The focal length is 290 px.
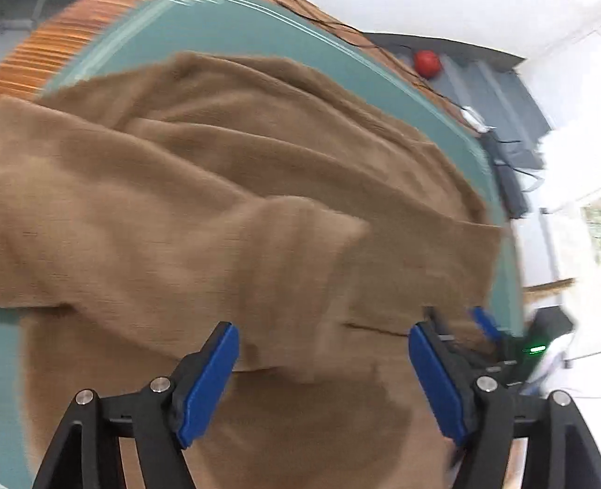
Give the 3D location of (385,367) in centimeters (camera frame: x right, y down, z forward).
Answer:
(7.1, 10.5, 22.1)

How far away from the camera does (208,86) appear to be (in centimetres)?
20.2

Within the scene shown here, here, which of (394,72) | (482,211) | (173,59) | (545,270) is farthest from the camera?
(545,270)

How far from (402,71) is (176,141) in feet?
1.526

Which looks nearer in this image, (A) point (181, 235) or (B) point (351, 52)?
(A) point (181, 235)

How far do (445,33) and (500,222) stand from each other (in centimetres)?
188.4

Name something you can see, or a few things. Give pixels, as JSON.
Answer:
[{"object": "bunched sleeve-like roll", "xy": [292, 250]}]

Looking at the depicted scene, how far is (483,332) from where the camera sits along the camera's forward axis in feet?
0.864

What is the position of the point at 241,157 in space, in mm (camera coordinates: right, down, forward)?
(-43, -62, 196)

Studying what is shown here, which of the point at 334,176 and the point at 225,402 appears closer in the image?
the point at 225,402

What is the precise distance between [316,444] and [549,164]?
1.820 metres

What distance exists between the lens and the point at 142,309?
138 millimetres

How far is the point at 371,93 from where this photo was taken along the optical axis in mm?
363

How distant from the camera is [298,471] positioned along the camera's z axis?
0.159 m

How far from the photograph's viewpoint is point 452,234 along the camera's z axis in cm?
28.8

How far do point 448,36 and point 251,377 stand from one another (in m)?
2.301

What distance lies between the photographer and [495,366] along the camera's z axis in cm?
22.9

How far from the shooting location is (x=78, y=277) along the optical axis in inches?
4.79
